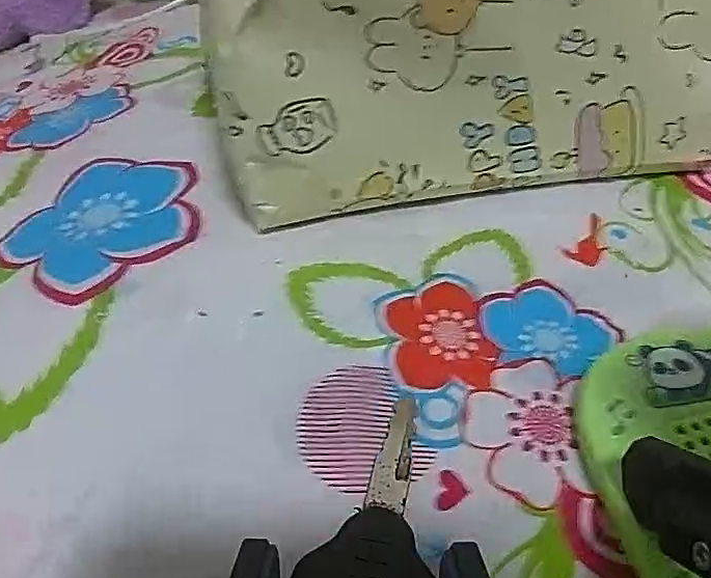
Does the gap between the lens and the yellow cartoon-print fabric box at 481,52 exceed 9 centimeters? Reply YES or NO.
YES
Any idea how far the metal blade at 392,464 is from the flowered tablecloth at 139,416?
approximately 6.7 centimeters
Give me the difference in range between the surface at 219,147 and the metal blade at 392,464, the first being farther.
approximately 12.7 centimeters
